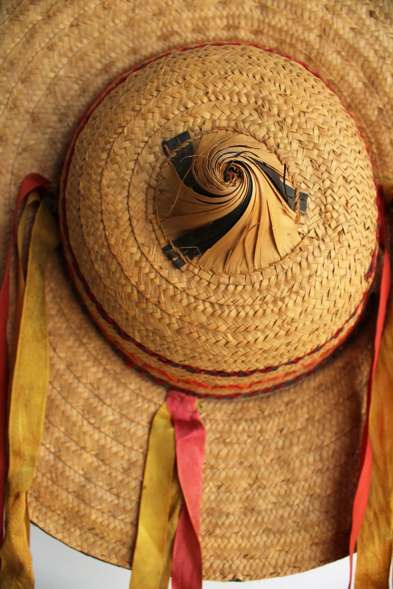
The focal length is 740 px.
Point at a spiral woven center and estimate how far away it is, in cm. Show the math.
Location: (228, 204)
Edge pixels: (165, 142), (289, 253)
Size in the image = √((289 - 165)² + (253 - 142)²) = 166 px
Actual size ≈ 9.5 cm
Depth = focal length × actual size / size in the image = 740 × 9.5 / 166 = 42.3 cm
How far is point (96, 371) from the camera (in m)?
0.534
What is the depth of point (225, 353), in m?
0.460
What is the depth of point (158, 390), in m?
0.539
